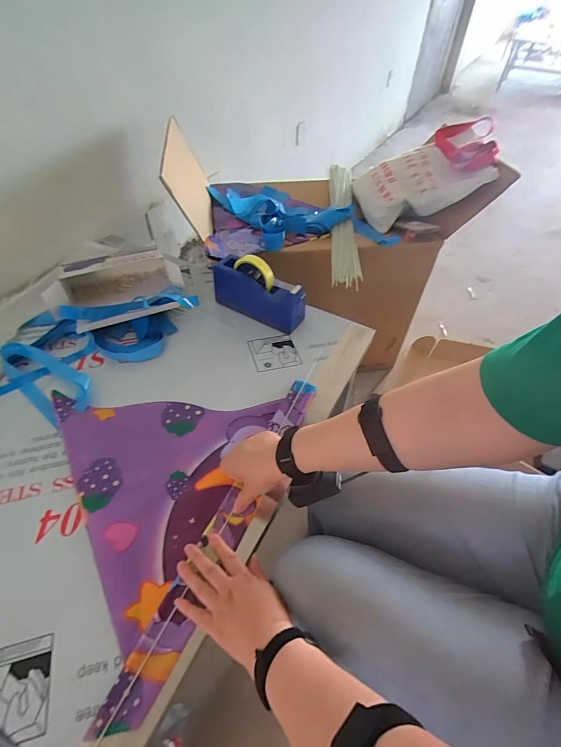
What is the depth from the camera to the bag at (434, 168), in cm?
97.4
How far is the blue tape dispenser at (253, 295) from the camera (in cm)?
76.7
